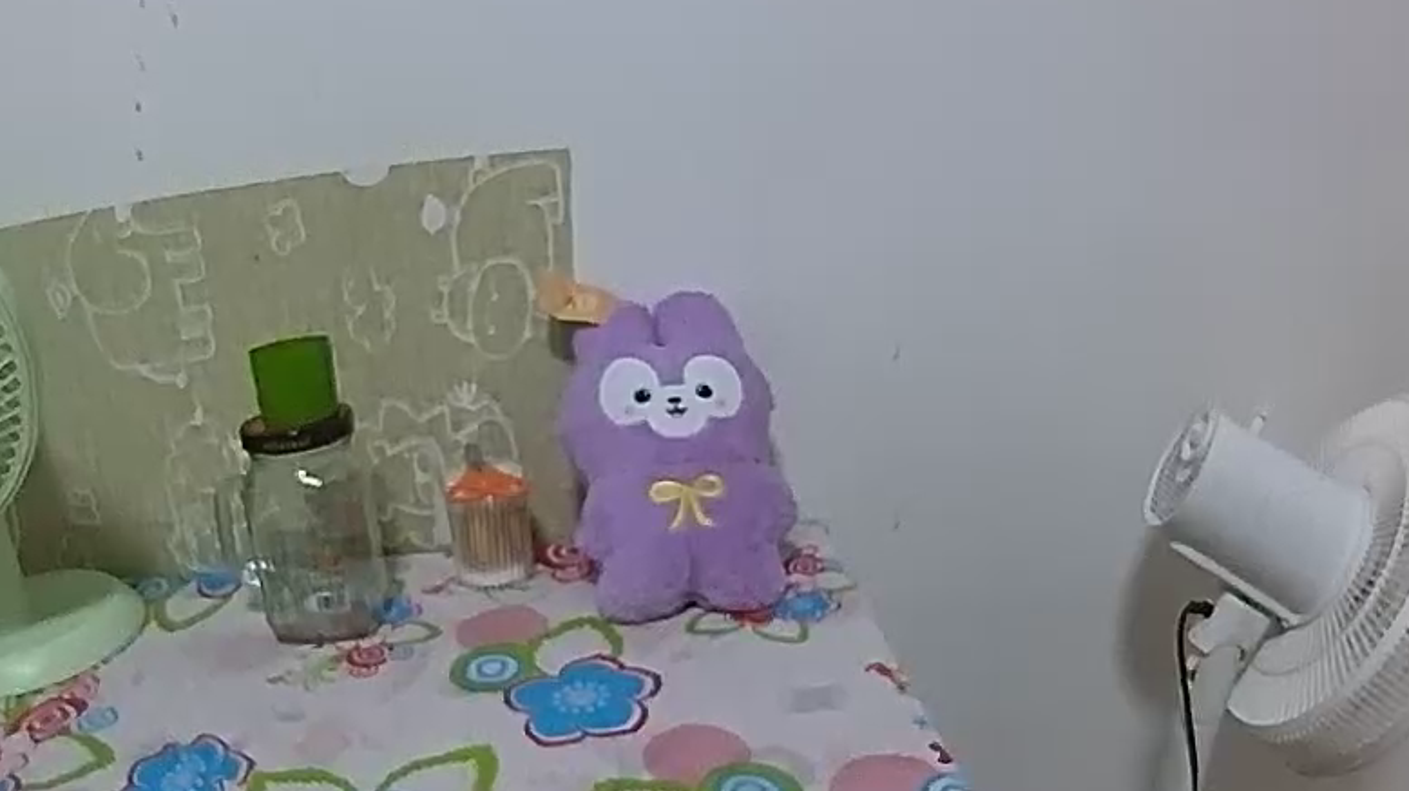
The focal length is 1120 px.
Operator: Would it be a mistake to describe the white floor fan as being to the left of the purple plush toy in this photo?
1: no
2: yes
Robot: 2
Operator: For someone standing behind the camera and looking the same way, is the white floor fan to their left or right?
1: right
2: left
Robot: 1
